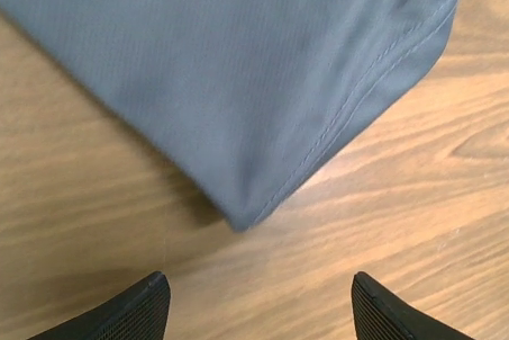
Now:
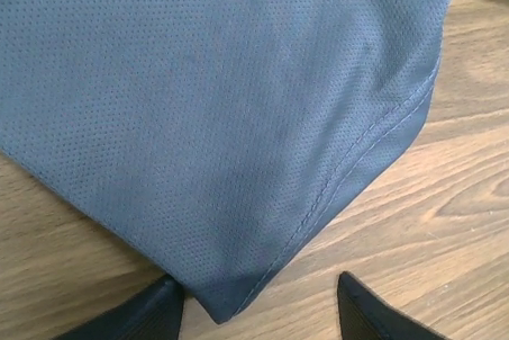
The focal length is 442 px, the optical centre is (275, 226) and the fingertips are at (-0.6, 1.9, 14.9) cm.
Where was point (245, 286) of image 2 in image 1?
[262, 197]
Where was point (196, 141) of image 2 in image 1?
[219, 44]
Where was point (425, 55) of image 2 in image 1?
out of view
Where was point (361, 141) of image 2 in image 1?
[382, 59]
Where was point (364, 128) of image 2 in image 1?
[385, 46]
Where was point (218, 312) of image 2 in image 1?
[235, 221]
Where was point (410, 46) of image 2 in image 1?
out of view
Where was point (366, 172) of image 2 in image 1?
[385, 94]
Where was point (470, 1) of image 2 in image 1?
out of view
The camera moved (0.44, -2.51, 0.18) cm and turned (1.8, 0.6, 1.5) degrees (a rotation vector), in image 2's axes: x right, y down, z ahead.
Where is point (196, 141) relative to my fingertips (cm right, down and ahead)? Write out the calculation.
Same point in image 1: (219, 44)
Lens distortion: small
With the camera's turn undone = (219, 44) rotated by (-1.8, -0.6, -1.5) degrees = (210, 61)
Parallax in y = 61 - 141 = -80 px
Pixels from centre = 61 - 226 = -165 px
Depth = (focal length * move down - pixels from centre * move ahead) / parallax = (442 * (-2.51) - (-165) * 0.18) / (-80) = (-1109.42 - (-29.7)) / (-80) = -1079.72 / (-80) = 13.5 cm
Right of the camera = (x - centre x) * depth / focal length = (196 - 275) * 13.5 / 442 = -2.4 cm
Down from the camera = (y - centre y) * depth / focal length = (141 - 226) * 13.5 / 442 = -2.6 cm
From the fingertips = (right, down, depth) - fingertips = (-2.4, -2.6, 13.5) - (-0.6, 1.9, 14.9) = (-1.8, -4.5, -1.4) cm
Between the fingers? no
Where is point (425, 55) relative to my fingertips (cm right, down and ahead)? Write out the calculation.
Same point in image 1: out of view, so can't triangulate
Depth by eye: about 15.5 cm
Right of the camera = (x - centre x) * depth / focal length = (425 - 275) * 15.5 / 442 = 5.3 cm
Down from the camera = (y - centre y) * depth / focal length = (55 - 226) * 15.5 / 442 = -6.0 cm
From the fingertips = (right, down, depth) - fingertips = (5.3, -6.0, 15.5) - (-0.6, 1.9, 14.9) = (5.9, -7.9, 0.6) cm
Between the fingers? no
